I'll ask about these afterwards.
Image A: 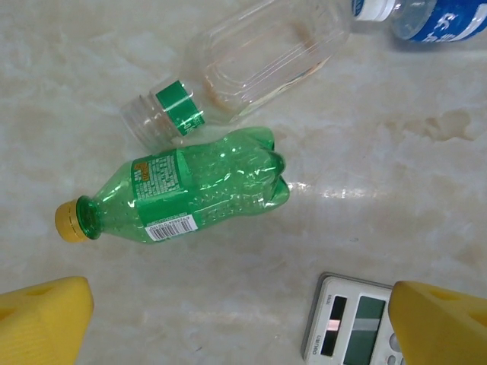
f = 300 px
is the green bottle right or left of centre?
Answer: left
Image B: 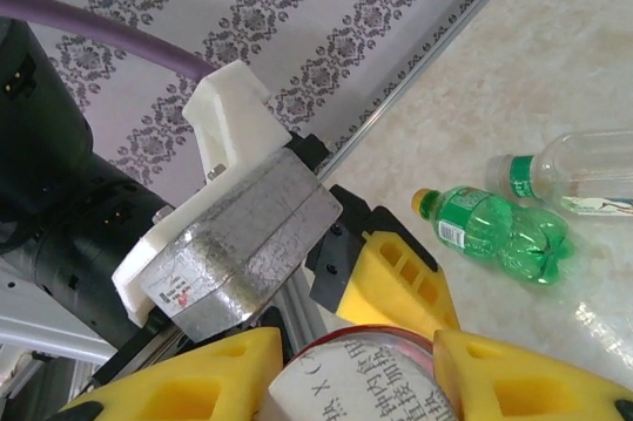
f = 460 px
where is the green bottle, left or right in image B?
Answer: right
